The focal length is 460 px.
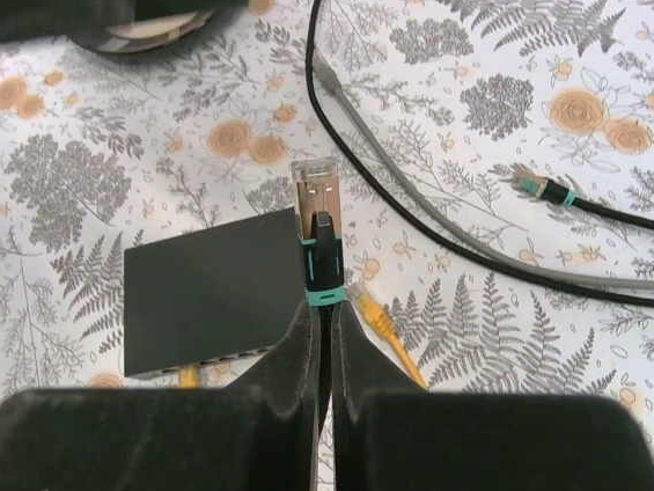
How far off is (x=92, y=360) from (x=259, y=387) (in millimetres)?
334

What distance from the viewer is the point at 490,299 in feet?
1.023

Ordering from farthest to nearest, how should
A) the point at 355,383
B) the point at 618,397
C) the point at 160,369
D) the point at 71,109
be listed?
the point at 71,109
the point at 160,369
the point at 618,397
the point at 355,383

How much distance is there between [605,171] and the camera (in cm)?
32.7

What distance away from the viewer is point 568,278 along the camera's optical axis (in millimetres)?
298

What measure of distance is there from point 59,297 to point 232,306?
0.171 m

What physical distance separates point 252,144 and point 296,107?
5.1cm

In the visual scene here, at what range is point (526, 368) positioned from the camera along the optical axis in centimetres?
29.1

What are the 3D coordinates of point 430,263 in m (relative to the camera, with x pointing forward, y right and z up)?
(0.330, 0.075, -0.013)

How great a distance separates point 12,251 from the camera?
412 mm

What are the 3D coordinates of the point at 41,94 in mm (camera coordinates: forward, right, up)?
(483, -303, 160)

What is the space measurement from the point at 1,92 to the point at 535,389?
59.1cm

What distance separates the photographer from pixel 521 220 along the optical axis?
12.89 inches

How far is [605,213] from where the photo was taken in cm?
31.0

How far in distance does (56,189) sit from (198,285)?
0.205m

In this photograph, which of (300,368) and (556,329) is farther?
(556,329)

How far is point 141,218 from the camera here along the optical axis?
1.300 ft

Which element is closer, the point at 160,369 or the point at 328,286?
the point at 328,286

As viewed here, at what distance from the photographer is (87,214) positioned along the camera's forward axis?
410 mm

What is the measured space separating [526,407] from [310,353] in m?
0.067

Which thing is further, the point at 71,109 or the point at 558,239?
the point at 71,109

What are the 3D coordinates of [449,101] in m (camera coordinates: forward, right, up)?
(0.377, 0.102, 0.119)

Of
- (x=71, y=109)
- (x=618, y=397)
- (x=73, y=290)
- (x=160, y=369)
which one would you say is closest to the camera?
(x=618, y=397)
